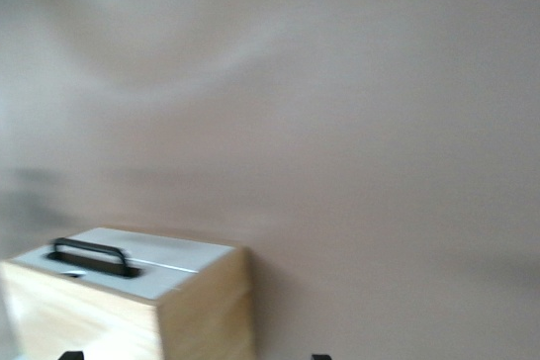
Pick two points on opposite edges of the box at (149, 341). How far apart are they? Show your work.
Physical span ≈ 40.1 cm
Edge pixels: (23, 350), (252, 335)
Span in the image = √((252 − 23)² + (350 − 335)²) = 229 px
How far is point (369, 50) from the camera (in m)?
0.423
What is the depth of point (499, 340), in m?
0.437
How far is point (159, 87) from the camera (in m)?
0.600
